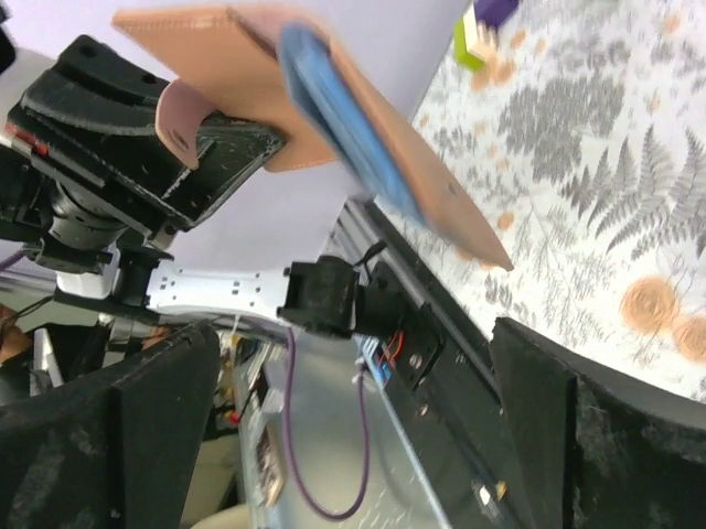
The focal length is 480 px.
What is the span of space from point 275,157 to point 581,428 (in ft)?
0.623

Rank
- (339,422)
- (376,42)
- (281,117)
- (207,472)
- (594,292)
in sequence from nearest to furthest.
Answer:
(281,117) < (594,292) < (339,422) < (376,42) < (207,472)

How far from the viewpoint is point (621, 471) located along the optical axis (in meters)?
0.076

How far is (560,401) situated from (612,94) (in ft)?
1.291

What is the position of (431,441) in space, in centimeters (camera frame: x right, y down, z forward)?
(8.1, 18.2, 48.6)

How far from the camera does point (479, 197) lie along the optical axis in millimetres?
526

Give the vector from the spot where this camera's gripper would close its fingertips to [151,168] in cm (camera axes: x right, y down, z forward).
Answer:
(-10.2, -6.8, 9.1)

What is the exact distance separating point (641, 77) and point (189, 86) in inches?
14.15

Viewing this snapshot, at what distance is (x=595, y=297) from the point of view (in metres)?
0.369

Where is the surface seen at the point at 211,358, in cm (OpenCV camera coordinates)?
(-4.2, 2.8, 14.0)

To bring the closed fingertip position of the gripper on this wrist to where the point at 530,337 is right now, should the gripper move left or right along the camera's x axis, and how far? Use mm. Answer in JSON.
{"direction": "right", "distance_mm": 45}

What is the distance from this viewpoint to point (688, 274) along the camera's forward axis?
312 mm

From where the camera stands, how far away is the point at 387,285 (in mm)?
635

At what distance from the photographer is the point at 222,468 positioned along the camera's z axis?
311.4 centimetres

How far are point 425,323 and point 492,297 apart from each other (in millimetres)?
99

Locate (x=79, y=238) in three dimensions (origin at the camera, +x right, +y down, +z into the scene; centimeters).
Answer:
(-18.7, -1.8, 32.7)

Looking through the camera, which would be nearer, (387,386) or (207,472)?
(387,386)

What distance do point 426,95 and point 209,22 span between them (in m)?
0.579

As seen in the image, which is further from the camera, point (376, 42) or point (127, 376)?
point (376, 42)

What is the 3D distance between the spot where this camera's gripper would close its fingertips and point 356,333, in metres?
0.423

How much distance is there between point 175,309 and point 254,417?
19.04 inches

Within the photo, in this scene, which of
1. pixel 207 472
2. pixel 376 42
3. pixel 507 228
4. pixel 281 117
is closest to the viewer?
pixel 281 117

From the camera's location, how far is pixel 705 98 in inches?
13.07

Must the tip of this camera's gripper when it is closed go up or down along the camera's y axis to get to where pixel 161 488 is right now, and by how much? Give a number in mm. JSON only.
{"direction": "down", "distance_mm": 30}

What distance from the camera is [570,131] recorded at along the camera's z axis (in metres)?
0.433

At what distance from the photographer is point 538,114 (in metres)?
0.476

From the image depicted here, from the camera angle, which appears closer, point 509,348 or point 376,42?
point 509,348
